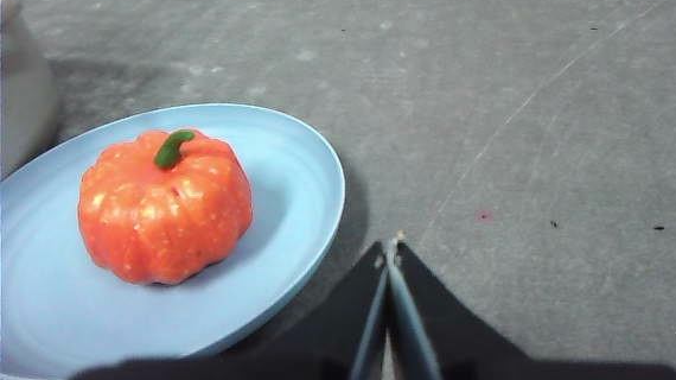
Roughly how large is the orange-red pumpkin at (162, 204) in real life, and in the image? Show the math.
Physical span ≈ 7.5 cm
Endpoints: (137, 137), (190, 274)
Span in pixels = √((190 − 137)² + (274 − 137)²) = 147 px
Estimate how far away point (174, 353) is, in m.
0.23
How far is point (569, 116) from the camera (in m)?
0.37
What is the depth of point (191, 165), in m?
0.25
